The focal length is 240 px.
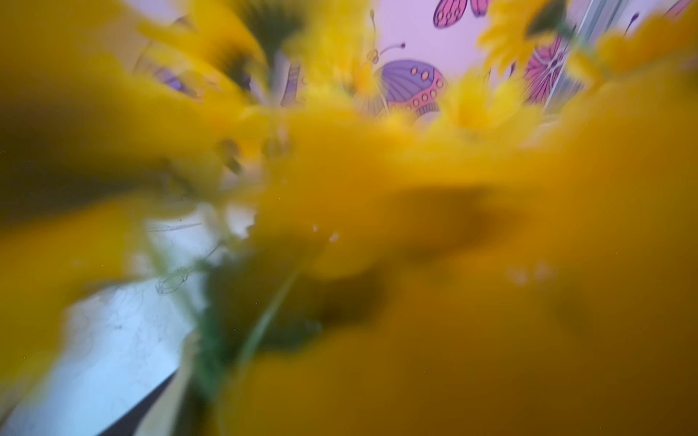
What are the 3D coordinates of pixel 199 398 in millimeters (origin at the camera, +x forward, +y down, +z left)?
(82, 58, 48)

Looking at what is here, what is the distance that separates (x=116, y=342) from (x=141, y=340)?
15mm

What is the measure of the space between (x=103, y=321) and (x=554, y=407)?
0.753 feet

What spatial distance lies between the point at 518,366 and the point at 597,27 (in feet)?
1.878

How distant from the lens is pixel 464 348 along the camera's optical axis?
0.306ft

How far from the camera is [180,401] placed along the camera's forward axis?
0.072 metres

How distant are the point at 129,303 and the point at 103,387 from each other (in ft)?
0.159

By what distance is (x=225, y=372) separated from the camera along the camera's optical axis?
91 millimetres

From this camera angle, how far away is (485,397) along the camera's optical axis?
3.02 inches

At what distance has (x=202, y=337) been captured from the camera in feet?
0.355

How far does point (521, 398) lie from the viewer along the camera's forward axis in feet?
0.218

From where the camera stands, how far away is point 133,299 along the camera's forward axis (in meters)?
0.166

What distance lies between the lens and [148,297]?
0.166 m

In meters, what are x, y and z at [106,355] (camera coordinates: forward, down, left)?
(0.140, 0.076, 0.136)

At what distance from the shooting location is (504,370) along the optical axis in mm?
75

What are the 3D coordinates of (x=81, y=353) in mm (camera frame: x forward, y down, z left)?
(142, 76, 152)
